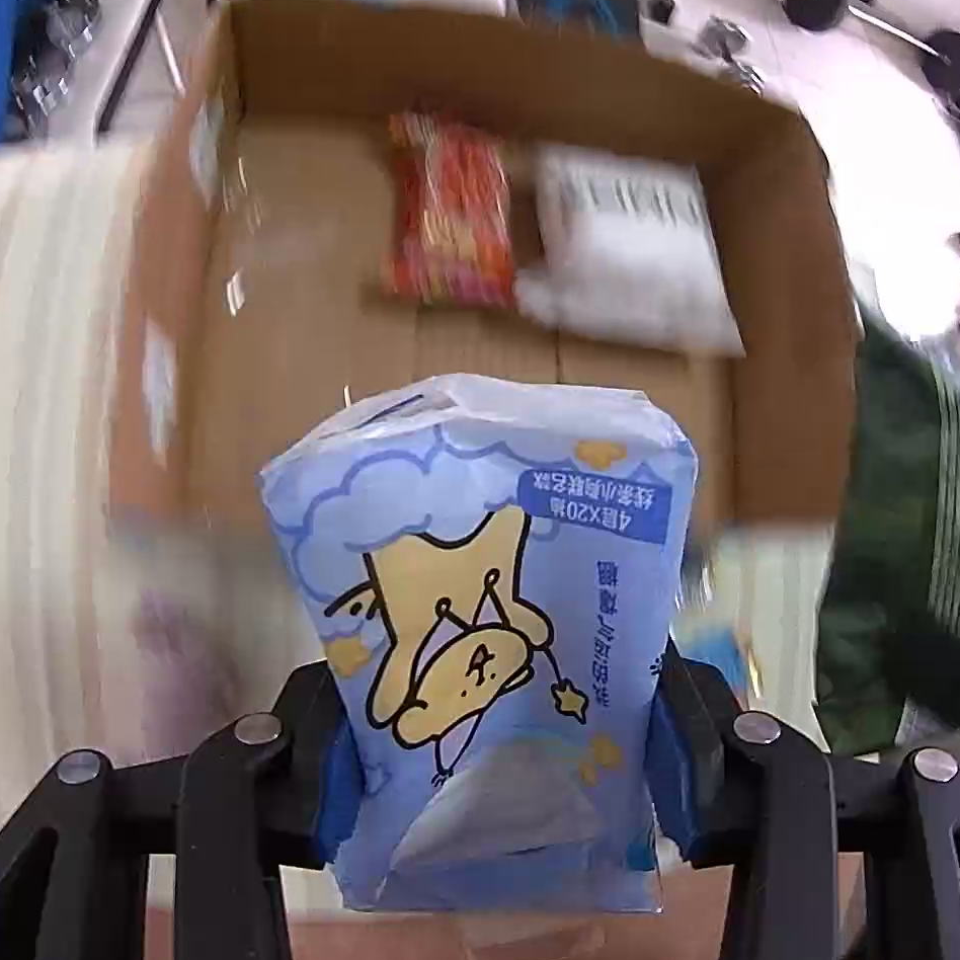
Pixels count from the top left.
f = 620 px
If something moved straight from the lens to each object at the same pace, which trip, to the blue tissue pack at (483, 542) or the white pillow pack at (635, 271), would be slower?
The white pillow pack.
Does reaching the blue tissue pack at (483, 542) with the camera take a longer move than reaching the white pillow pack at (635, 271)?
No.
Reading the objects left to right like words in a sentence, does the white pillow pack at (635, 271) come after or before the blue tissue pack at (483, 542)?
After.
